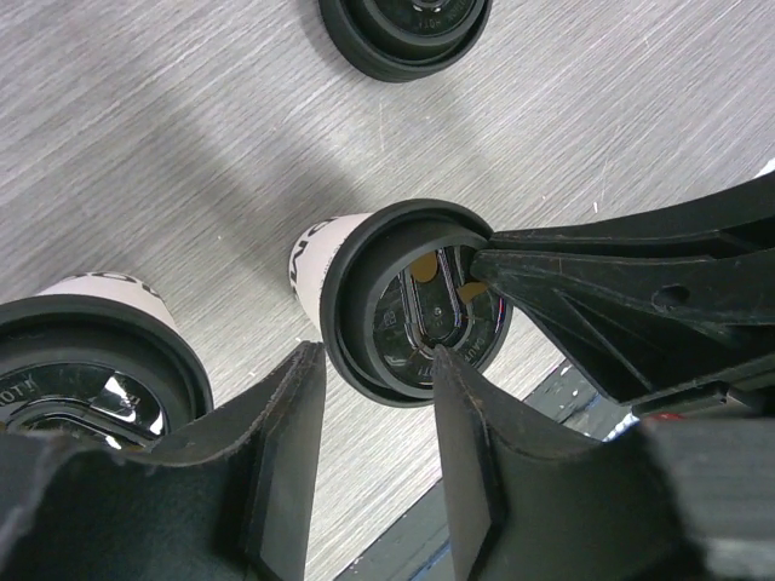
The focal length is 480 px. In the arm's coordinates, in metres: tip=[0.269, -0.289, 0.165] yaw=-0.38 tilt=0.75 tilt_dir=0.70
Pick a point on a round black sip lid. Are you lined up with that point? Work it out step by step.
Round black sip lid: at (396, 41)
Going straight down, the gripper lands at: (341, 321)
Error right in the picture ≈ 0.054 m
Error up in the picture ≈ 0.119 m
Picture right, in the arm's axes = (cos(yaw), sin(yaw)) = (cos(-0.38), sin(-0.38)) = (0.929, -0.371)
Picture up, in the arm's axes = (-sin(yaw), cos(yaw)) = (0.371, 0.929)
Move = error right · picture right + error up · picture up = 0.054 · (0.929, -0.371) + 0.119 · (0.371, 0.929) = (0.094, 0.091) m
Target = tip + move = (0.269, -0.289) + (0.094, 0.091) = (0.363, -0.198) m
Length of the move = √(0.094² + 0.091²) = 0.131 m
Lined up (within 0.02 m)? 0.131 ≥ 0.02, so no
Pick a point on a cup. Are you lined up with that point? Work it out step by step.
Cup: at (98, 366)
Going straight down, the gripper lands at: (341, 321)
Error right in the picture ≈ -0.081 m
Error up in the picture ≈ -0.003 m
Picture right, in the arm's axes = (cos(yaw), sin(yaw)) = (cos(-0.38), sin(-0.38)) = (0.929, -0.371)
Picture up, in the arm's axes = (-sin(yaw), cos(yaw)) = (0.371, 0.929)
Move = error right · picture right + error up · picture up = -0.081 · (0.929, -0.371) + (-0.003) · (0.371, 0.929) = (-0.076, 0.027) m
Target = tip + move = (0.269, -0.289) + (-0.076, 0.027) = (0.193, -0.262) m
Length of the move = √((-0.076)² + 0.027²) = 0.081 m
Lined up (within 0.02 m)? 0.081 ≥ 0.02, so no
